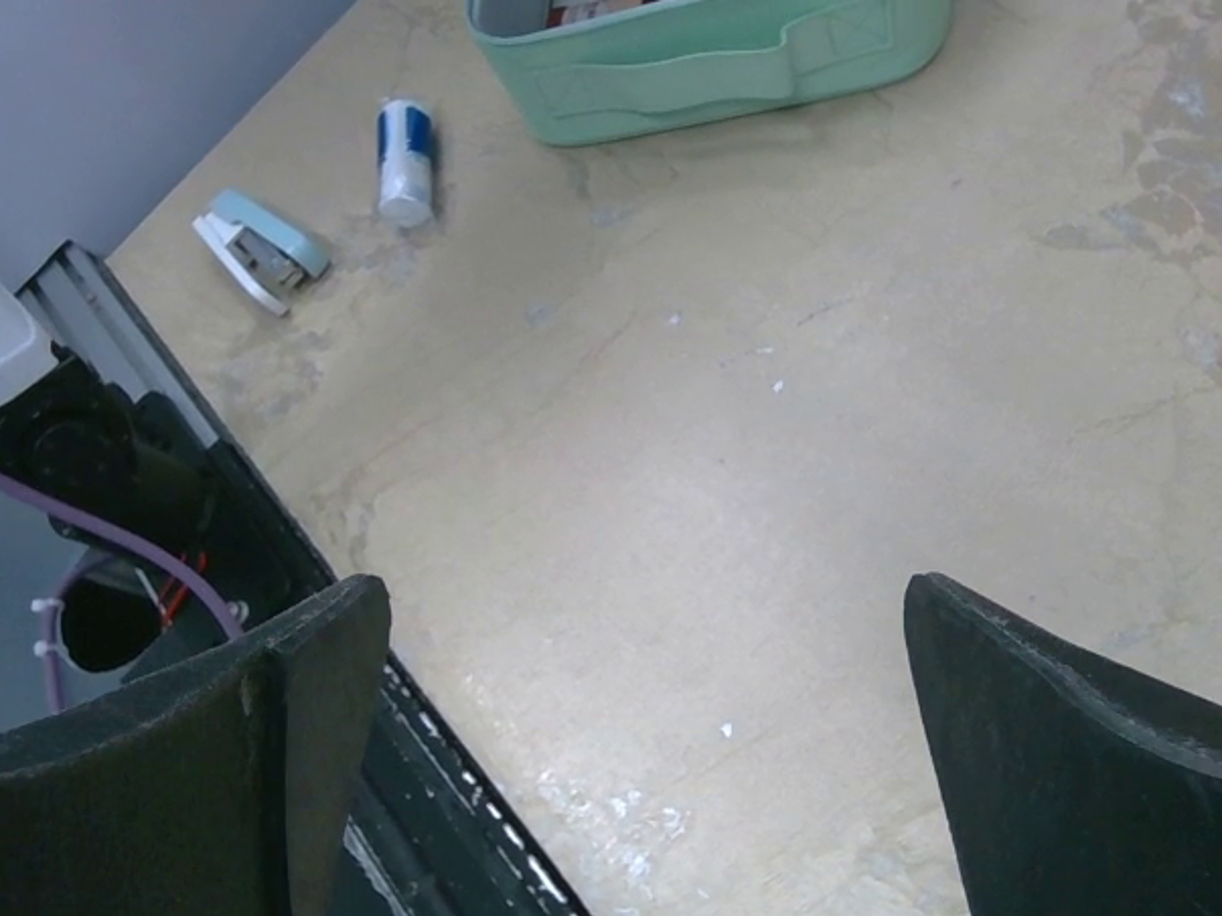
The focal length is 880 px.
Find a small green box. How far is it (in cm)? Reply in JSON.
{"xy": [677, 61], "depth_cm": 45.3}
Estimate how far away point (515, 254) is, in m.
0.52
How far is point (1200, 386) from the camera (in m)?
0.37
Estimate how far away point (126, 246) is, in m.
0.65
